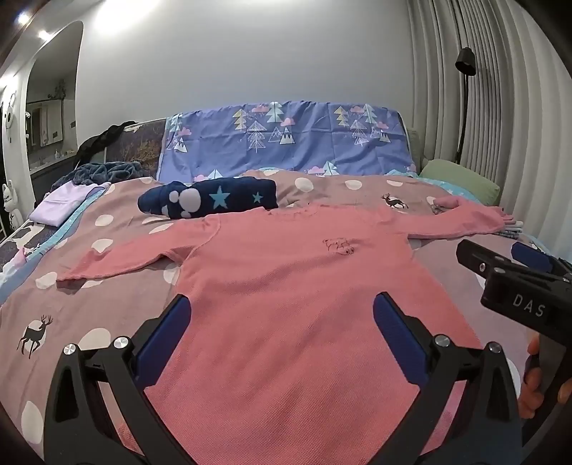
Prompt: Could you figure out which of the folded navy star garment at pixel (211, 198) and the point at (360, 289) is farther away? Answer in a sentence.
Response: Of the folded navy star garment at pixel (211, 198) and the point at (360, 289), the one sitting further away is the folded navy star garment at pixel (211, 198).

Prompt: Could you figure out which of the point at (336, 104) and the point at (149, 295) is farther away? Answer in a sentence.
Response: Of the point at (336, 104) and the point at (149, 295), the one sitting further away is the point at (336, 104).

Prompt: Could you figure out which of the point at (197, 245) and the point at (424, 106) is farther away? Answer in a sentence.
Response: Of the point at (197, 245) and the point at (424, 106), the one sitting further away is the point at (424, 106).

